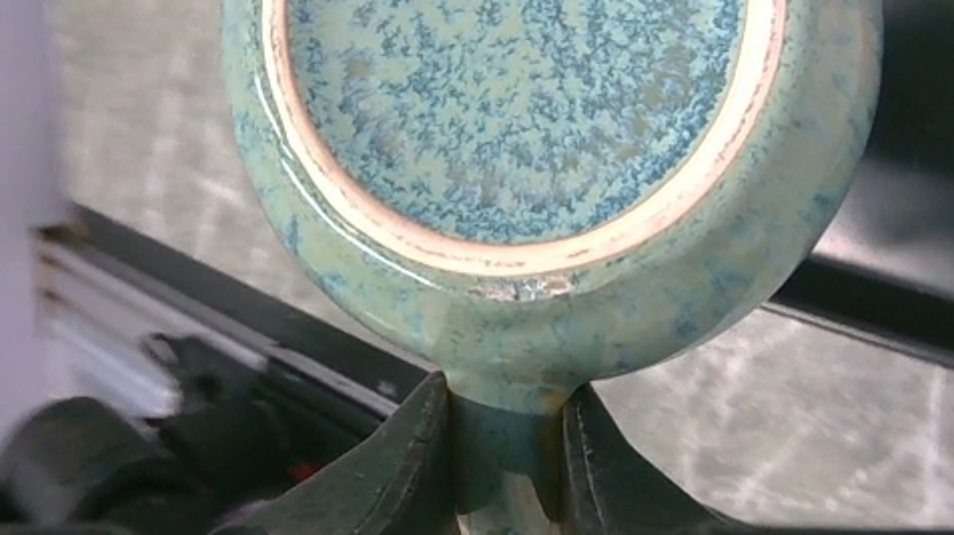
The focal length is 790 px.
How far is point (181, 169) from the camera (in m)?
0.486
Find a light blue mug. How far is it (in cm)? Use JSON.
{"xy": [550, 65], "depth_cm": 10.1}
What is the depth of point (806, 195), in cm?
10.2
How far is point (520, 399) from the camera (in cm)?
12.1
